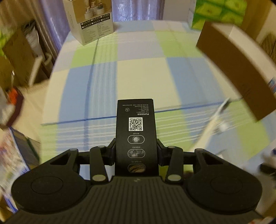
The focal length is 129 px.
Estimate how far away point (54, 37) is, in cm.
86.7
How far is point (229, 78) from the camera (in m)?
0.328
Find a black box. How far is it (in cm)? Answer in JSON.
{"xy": [136, 131], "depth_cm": 11.2}
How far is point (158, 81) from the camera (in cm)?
32.7
